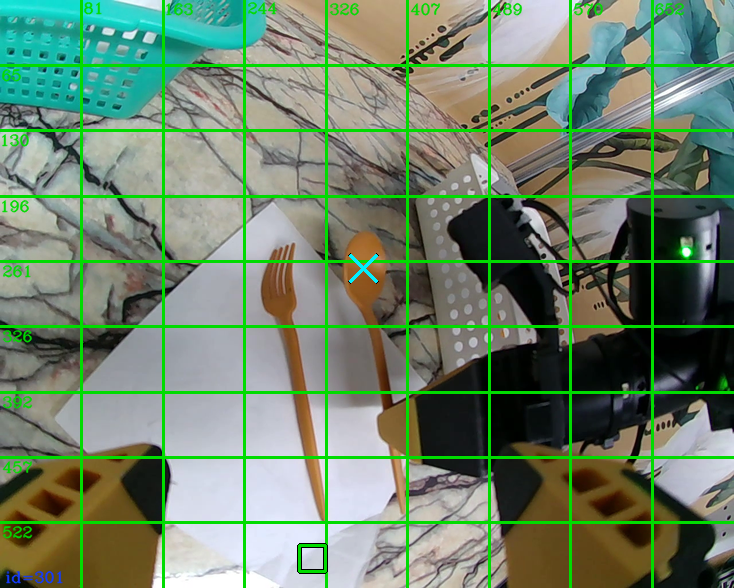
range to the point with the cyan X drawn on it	22 centimetres
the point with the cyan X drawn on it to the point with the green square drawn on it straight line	18 centimetres
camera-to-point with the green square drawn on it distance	19 centimetres
